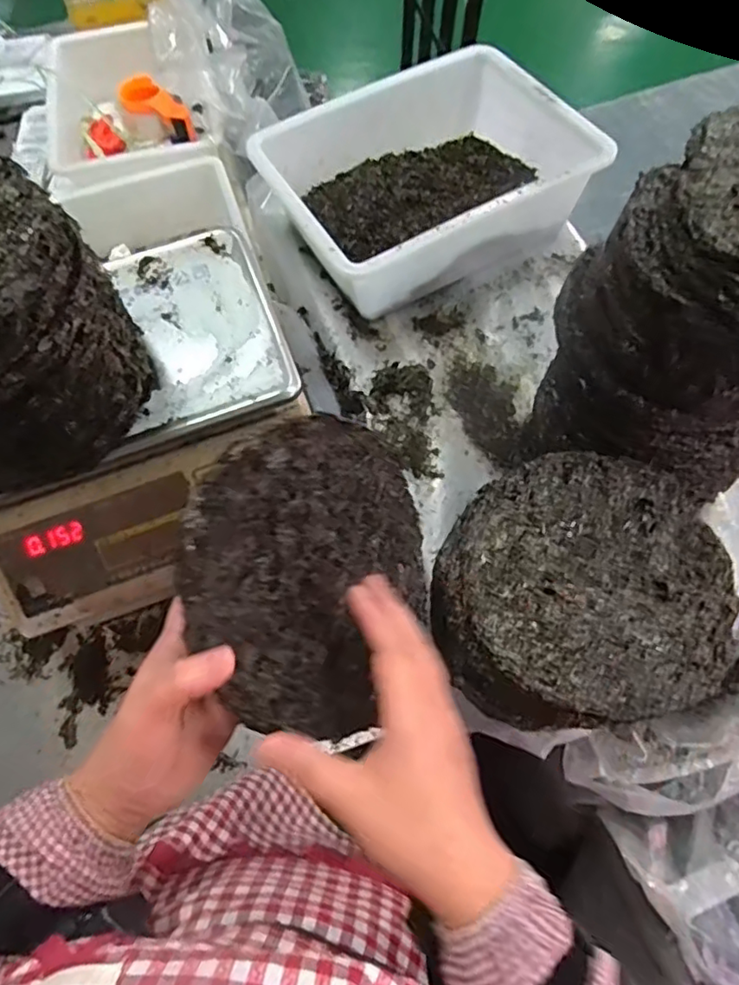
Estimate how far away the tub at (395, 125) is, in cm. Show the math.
Opposite edges: (304, 241), (593, 122)
Actual size ≈ 39.1 cm
Size in pixels = √((593 - 304)² + (241 - 122)²) = 313 px
Focal length ≈ 590 px
Distance = focal length · actual size / size in pixels = 590 · 39.1 / 313 = 73.7 cm
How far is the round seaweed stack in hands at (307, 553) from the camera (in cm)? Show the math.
Opposite edges: (309, 414), (311, 738)
Actual size ≈ 21.1 cm
Size in pixels = √((311 - 309)² + (738 - 414)²) = 324 px
Distance = focal length · actual size / size in pixels = 590 · 21.1 / 324 = 38.4 cm
